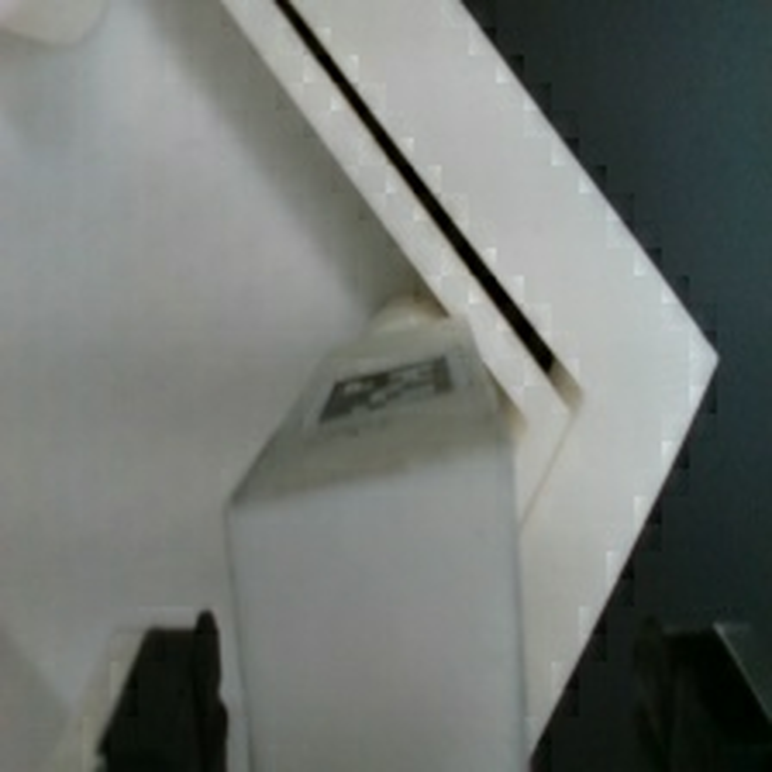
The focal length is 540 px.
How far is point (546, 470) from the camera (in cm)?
11.8
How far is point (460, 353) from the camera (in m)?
0.094
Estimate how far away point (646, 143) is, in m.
0.139
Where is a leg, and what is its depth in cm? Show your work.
Location: (387, 518)
Endpoints: (233, 549), (515, 536)
Span in the image = √((515 - 233)² + (549 - 536)²) = 282 px
Real span ≈ 3.0 cm
Depth = focal length · real span / span in the image = 540 · 3.0 / 282 = 5.7 cm
